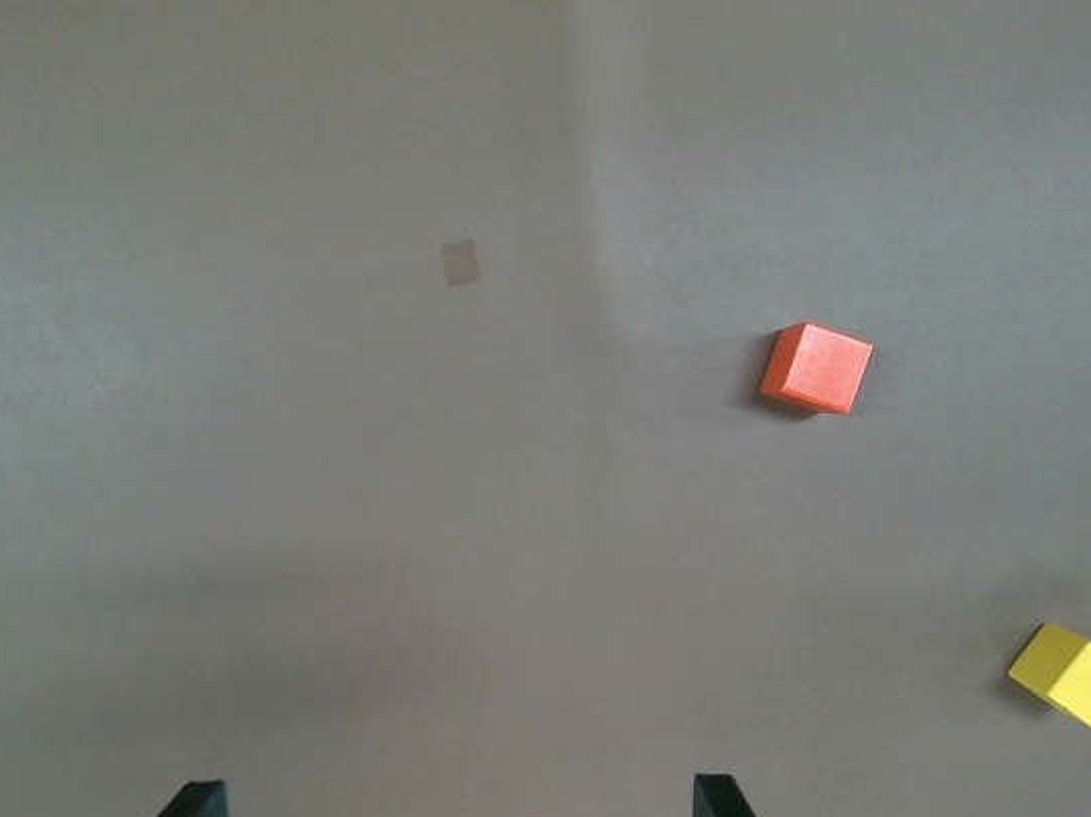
Going straight from the orange cube located at 818,363 to the yellow cube located at 1073,674 covers 291 millimetres.
The camera sees the orange cube located at 818,363 at a depth of 520 millimetres.
Looking through the camera, the yellow cube located at 1073,674 is about 552 millimetres away.
The orange cube located at 818,363 is approximately 62 millimetres in width.
